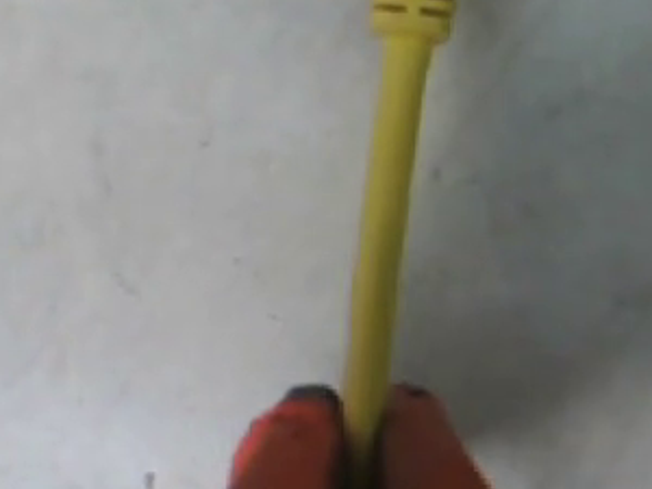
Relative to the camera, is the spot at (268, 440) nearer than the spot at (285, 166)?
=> Yes.
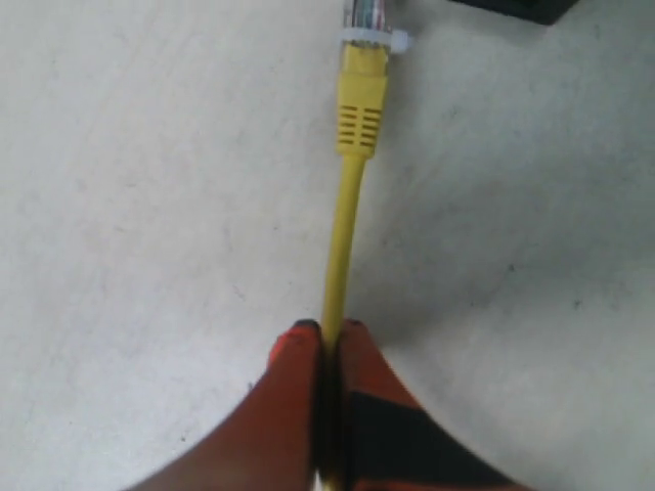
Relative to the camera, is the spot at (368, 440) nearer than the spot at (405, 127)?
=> Yes.
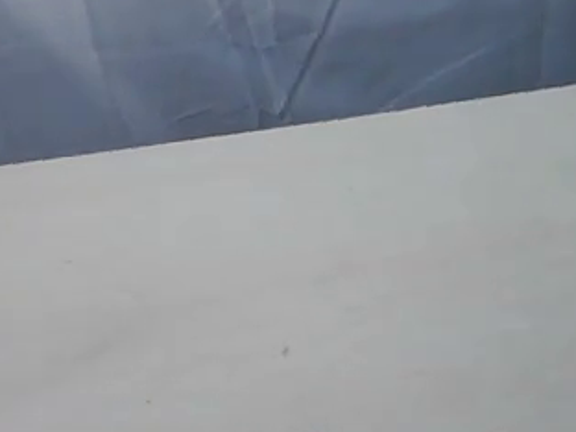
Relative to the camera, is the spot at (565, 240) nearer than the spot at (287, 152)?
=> Yes.
